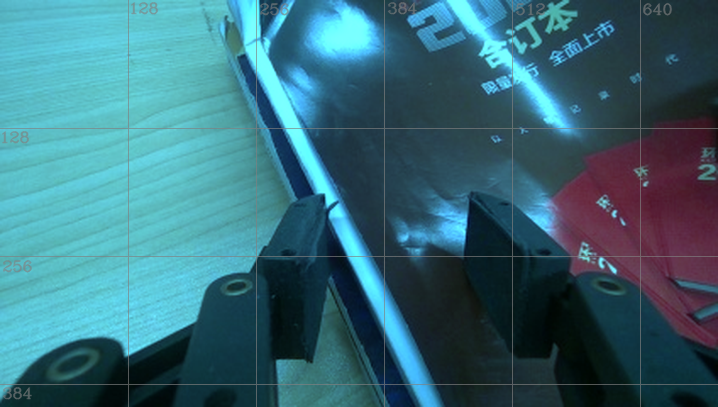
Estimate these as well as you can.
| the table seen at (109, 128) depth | 16.4cm |
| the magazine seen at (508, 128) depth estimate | 13.2cm |
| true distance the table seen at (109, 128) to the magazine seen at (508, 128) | 17.0cm |
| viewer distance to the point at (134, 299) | 12.8cm |
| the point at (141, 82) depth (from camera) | 18.0cm |
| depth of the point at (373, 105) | 13.4cm |
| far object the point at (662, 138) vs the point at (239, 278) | the point at (662, 138) |
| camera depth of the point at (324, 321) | 12.6cm |
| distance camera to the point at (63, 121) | 16.3cm |
